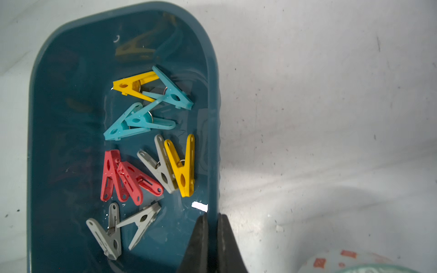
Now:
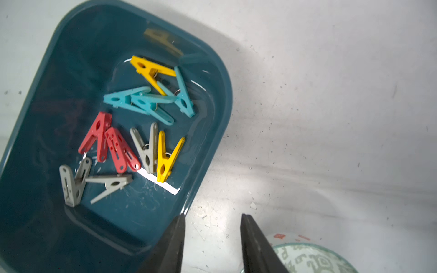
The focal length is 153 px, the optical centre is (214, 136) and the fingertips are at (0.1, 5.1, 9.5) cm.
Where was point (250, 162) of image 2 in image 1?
[257, 184]
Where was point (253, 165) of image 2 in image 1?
[261, 186]
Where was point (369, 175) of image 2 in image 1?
[391, 143]
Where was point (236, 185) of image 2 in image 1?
[252, 213]
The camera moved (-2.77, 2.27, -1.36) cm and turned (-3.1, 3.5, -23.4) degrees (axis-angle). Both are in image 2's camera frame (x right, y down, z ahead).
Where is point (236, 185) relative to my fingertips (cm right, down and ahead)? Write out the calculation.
Match in image 1: (252, 213)
Lens distortion: small, but non-square pixels can throw off triangulation
Depth by eye ≈ 18.3 cm
Right of the camera ≈ 2.6 cm
Down from the camera ≈ 5.4 cm
From the fingertips = (right, down, depth) - fingertips = (2.6, 5.4, 18.3) - (0.1, 5.1, 9.5) = (2.5, 0.3, 8.8) cm
Between the fingers? no
